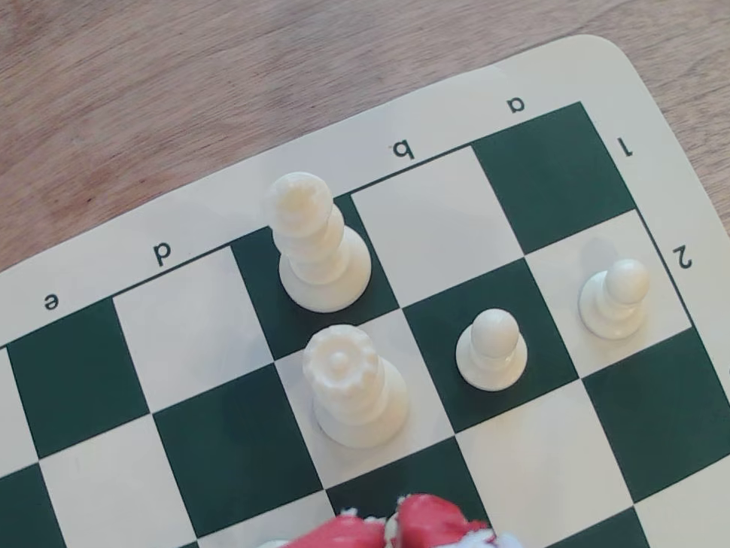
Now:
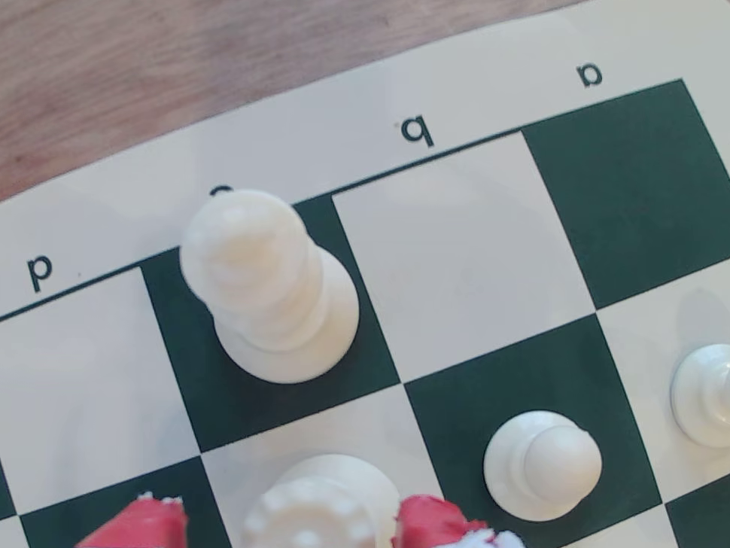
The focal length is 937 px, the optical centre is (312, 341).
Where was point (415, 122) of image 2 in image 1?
[401, 144]
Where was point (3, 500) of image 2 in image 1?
[141, 404]
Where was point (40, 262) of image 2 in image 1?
[162, 246]
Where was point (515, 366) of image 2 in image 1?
[473, 293]
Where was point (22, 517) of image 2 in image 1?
[154, 415]
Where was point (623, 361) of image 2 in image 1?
[545, 287]
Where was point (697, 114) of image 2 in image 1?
[591, 124]
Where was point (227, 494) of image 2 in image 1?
[292, 386]
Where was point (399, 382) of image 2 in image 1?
[399, 307]
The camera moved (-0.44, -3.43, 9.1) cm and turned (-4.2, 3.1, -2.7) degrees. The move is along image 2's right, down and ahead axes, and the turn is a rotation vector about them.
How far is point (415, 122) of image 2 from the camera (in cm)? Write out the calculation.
Same point in image 1: (401, 144)
Lens distortion: too large to triangulate
Depth by eye: about 16.9 cm
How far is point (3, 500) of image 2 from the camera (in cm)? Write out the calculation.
Same point in image 1: (141, 404)
Lens distortion: too large to triangulate
Depth by eye: about 16.5 cm
